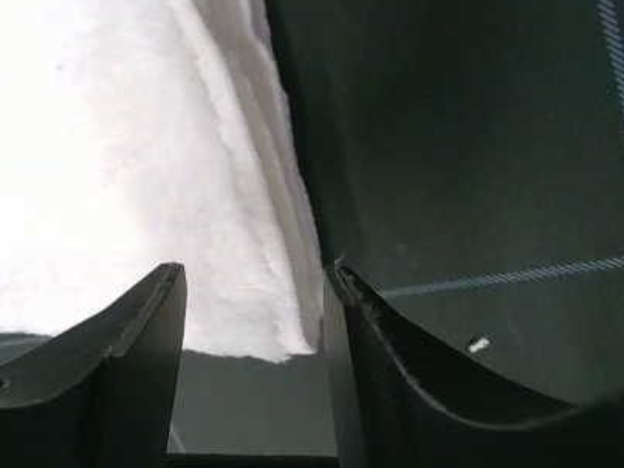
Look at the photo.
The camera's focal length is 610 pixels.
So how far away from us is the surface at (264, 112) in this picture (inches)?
6.9

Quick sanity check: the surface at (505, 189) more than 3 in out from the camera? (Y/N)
Y.

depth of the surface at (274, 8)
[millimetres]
174

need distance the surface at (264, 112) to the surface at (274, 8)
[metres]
0.031

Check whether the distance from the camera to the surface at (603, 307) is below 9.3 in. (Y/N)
Y.

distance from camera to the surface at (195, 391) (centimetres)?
26.4

